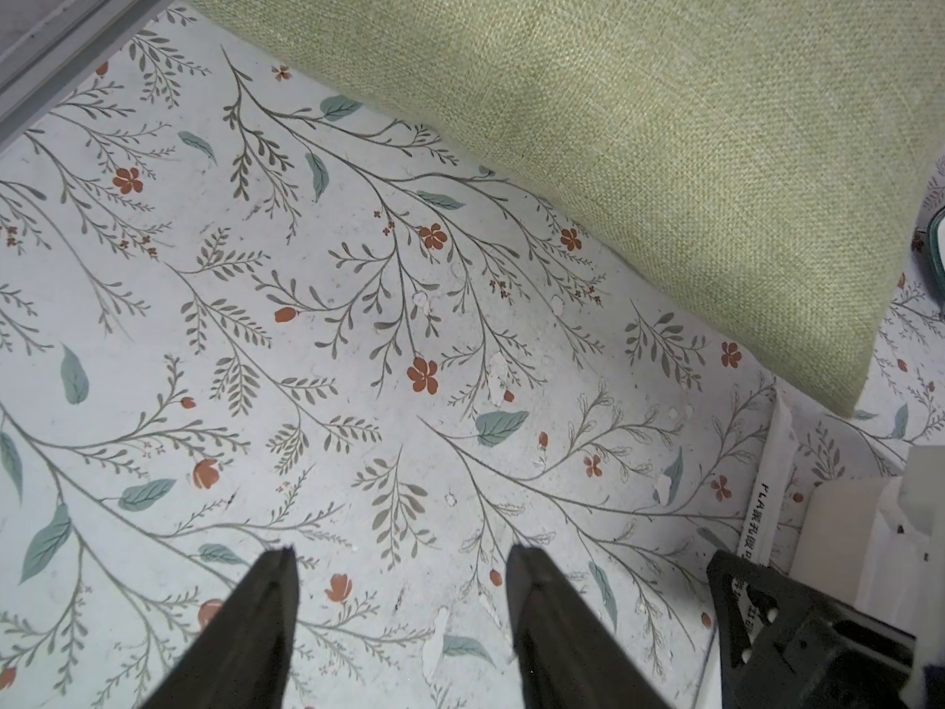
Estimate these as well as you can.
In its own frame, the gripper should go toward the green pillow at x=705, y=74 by 0.101 m to the right and 0.087 m up.
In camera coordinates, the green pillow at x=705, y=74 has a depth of 0.156 m.
